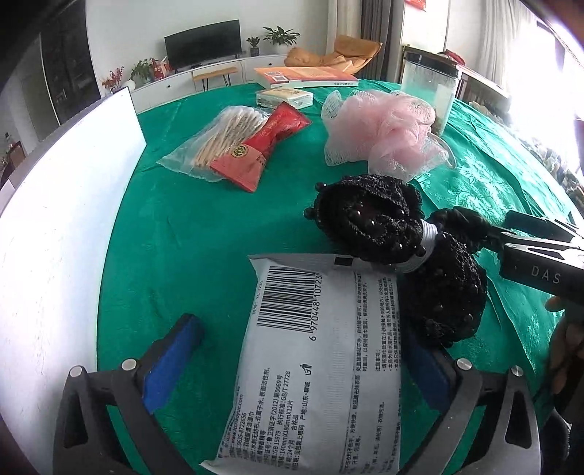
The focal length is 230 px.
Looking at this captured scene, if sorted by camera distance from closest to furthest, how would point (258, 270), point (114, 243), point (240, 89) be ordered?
1. point (258, 270)
2. point (114, 243)
3. point (240, 89)

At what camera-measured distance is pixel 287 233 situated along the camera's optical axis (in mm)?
146

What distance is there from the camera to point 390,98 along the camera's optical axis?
5.21 inches

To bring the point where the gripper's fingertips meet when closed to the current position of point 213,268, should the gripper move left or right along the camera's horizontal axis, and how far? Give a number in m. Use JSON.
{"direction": "left", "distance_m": 0.049}

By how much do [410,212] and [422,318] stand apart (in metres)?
0.052

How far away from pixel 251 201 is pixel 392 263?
0.368 feet

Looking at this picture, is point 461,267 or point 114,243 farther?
point 114,243

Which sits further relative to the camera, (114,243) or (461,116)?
(461,116)

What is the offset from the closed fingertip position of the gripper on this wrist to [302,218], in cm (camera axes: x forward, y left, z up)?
(2.3, -0.5, 5.8)

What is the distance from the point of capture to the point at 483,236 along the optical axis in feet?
0.317

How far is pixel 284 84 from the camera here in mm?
347

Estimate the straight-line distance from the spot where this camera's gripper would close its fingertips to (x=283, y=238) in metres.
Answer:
0.046

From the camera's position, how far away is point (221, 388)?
91 millimetres

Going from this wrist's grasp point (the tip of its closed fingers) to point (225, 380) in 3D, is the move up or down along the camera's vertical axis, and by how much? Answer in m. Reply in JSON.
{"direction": "down", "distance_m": 0.028}

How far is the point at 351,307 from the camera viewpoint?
0.097m

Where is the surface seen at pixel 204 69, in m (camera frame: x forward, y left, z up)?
(1.660, 0.967, 1.943)

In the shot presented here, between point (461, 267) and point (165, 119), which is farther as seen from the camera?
point (165, 119)

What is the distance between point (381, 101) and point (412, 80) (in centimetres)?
17.2

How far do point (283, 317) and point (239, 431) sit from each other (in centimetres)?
5.3

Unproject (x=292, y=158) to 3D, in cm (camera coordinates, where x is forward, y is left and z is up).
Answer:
(19.9, 0.3, 8.8)

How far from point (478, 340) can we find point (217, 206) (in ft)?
0.675

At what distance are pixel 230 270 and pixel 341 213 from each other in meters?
0.072

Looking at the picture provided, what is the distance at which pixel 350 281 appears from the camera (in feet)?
0.345

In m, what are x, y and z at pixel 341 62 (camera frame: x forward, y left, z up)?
(1.228, -0.350, 1.427)

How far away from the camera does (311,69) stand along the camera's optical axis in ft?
1.330

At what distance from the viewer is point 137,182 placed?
0.621 feet

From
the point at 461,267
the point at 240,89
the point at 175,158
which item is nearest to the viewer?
the point at 461,267
